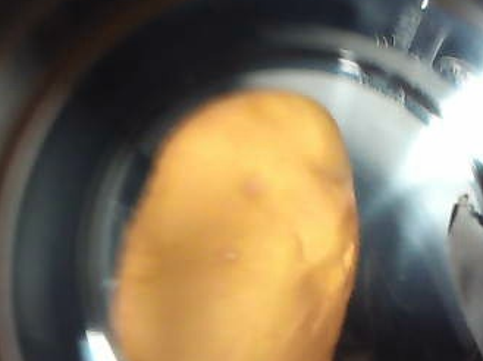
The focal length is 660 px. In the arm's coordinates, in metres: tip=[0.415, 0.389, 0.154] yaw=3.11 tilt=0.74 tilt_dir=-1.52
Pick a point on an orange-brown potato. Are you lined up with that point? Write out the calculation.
Orange-brown potato: pixel (238, 244)
Going straight down, the gripper lands at: (224, 234)
Offset right in the image: about 0.003 m
Offset up in the image: about -0.002 m
Image right, in the arm's axes = (cos(yaw), sin(yaw)) = (cos(3.11), sin(3.11)) = (-1.000, 0.032)
Image up, in the arm's axes = (-sin(yaw), cos(yaw)) = (-0.032, -1.000)
Move = offset right * image right + offset up * image up = 0.003 * (-1.000, 0.032) + (-0.002) * (-0.032, -1.000) = (-0.003, 0.002) m
Goal = tip + move = (0.415, 0.389) + (-0.003, 0.002) = (0.412, 0.391) m
Distance to move = sqrt((-0.003)^2 + 0.002^2) = 0.004 m
Lined up (within 0.02 m)? 0.004 < 0.02, so yes
